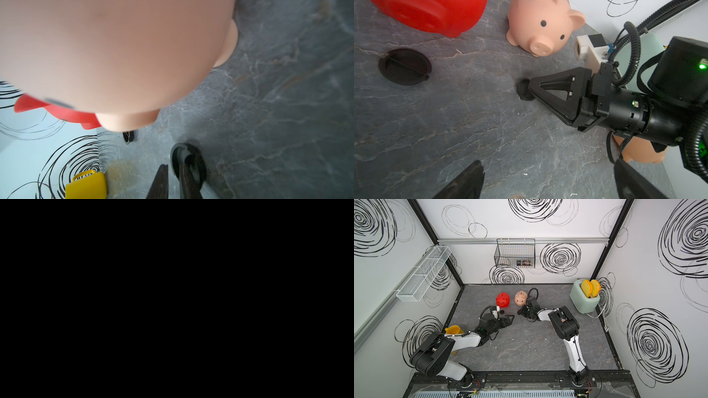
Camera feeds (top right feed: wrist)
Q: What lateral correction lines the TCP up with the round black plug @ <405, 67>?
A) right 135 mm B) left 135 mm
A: B
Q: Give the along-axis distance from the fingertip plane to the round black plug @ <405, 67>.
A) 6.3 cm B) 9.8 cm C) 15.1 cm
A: A
